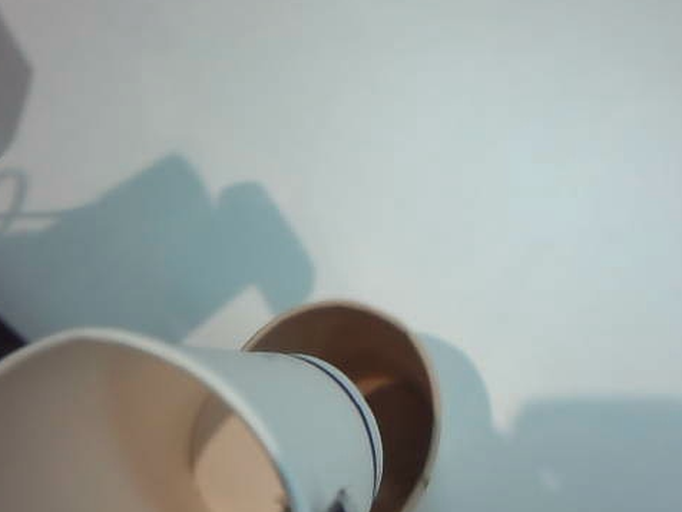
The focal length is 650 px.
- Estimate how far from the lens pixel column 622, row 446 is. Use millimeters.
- 274 mm
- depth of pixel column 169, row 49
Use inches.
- 16.1 in
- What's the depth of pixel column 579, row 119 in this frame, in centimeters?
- 33.0 cm
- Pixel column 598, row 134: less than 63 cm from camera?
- yes
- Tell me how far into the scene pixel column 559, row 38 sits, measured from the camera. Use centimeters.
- 34.9 cm
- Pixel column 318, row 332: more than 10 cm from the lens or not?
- yes
